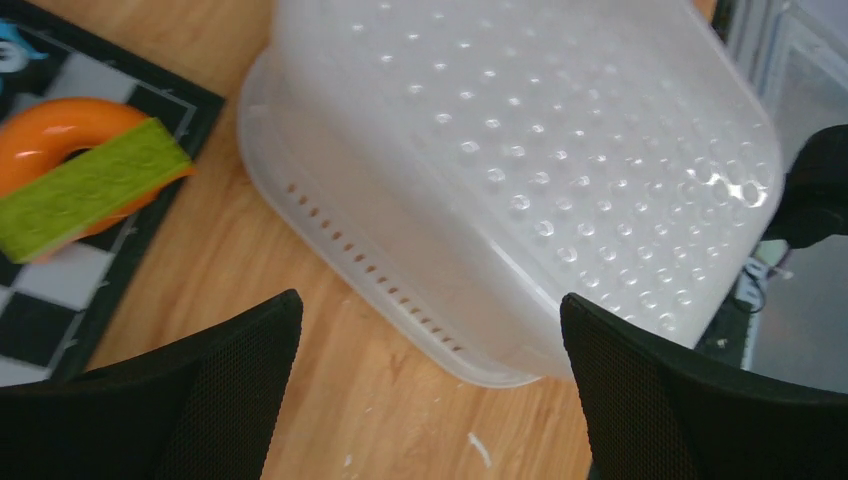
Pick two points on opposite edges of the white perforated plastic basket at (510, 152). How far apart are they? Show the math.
Actual size: about 34.3 cm
Edge pixels: (262, 193), (779, 193)
Apparent size = 779 - 262 = 517 px
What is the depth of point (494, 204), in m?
0.204
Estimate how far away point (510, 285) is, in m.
0.206
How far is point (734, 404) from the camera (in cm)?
6.4
